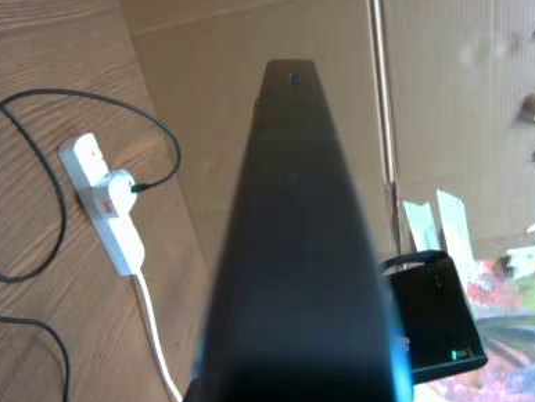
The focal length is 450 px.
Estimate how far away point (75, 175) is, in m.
0.562
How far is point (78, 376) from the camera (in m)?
0.516
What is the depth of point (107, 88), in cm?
70.6
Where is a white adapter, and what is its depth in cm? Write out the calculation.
Pixel: (104, 186)
Edge pixels: (89, 214), (132, 191)
Span in pixels = √((132 − 89)² + (214 − 191)²) = 49 px
Actual span ≈ 6.3 cm
Distance = focal length × actual span / span in pixels = 450 × 6.3 / 49 = 57.9 cm
